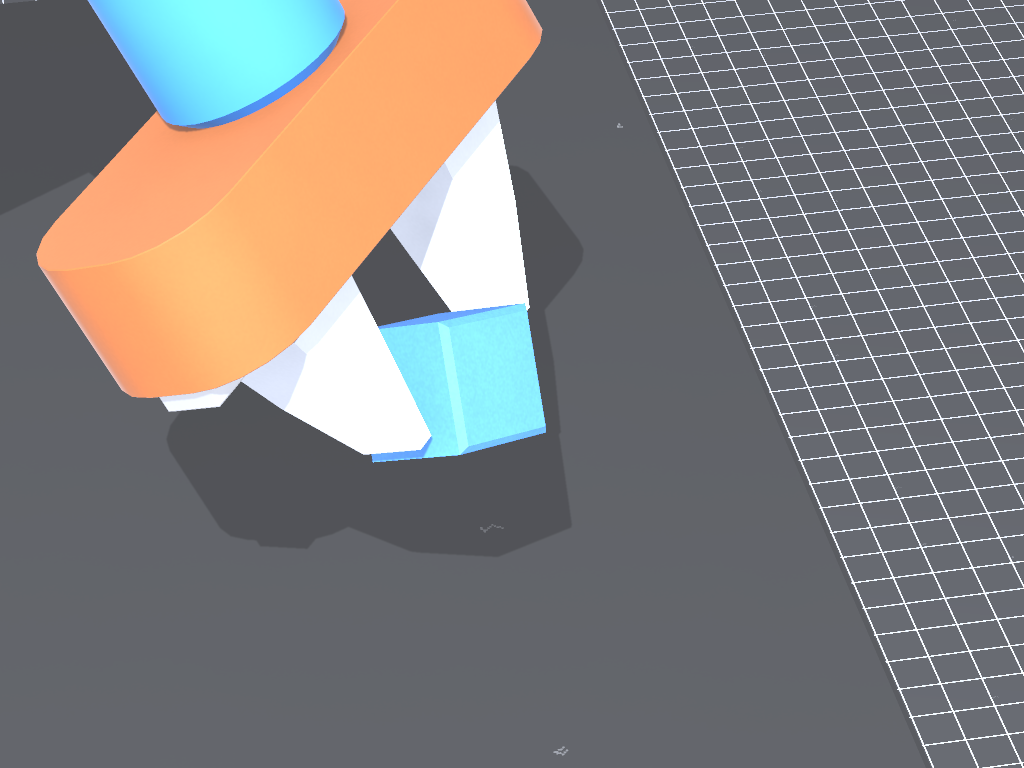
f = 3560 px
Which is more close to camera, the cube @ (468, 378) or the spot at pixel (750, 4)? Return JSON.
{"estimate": "cube @ (468, 378)"}
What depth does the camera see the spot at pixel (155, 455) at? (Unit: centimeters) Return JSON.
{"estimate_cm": 90.9}
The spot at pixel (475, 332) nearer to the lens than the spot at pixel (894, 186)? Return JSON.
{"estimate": true}
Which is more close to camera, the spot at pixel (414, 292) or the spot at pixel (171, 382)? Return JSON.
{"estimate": "spot at pixel (171, 382)"}
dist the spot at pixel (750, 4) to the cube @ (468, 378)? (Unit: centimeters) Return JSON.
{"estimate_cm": 175.6}
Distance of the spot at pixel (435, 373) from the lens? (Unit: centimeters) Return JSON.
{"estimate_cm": 72.9}
